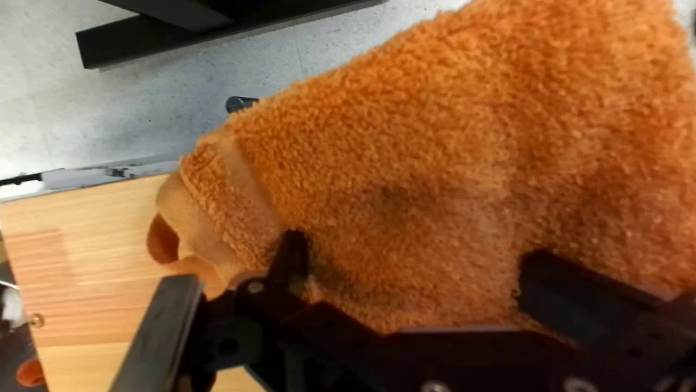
So how far away from us is the surface at <142, 293> in this picture? Answer: Its depth is about 18.8 centimeters.
So how far away from us is the surface at <268, 130> in this picture? Answer: Its depth is about 12.9 centimeters.
So how far away from us is the orange cloth seen at <435, 152> in this picture? Answer: Its depth is about 11.8 centimeters.
So how far away from us is the surface at <84, 111> in this picture? Answer: Its depth is about 84.8 centimeters.
